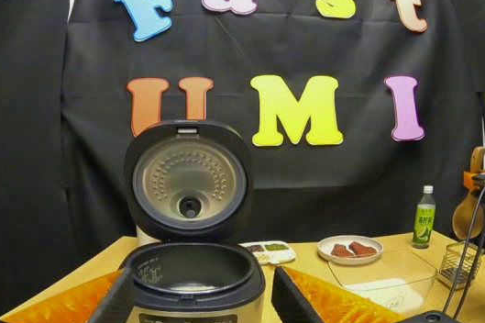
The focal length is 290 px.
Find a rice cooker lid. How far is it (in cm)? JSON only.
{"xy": [188, 176], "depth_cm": 49.3}
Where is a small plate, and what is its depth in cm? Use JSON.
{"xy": [347, 240], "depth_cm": 80.7}
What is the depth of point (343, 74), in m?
1.045
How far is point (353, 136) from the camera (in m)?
1.025
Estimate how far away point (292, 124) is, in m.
1.055
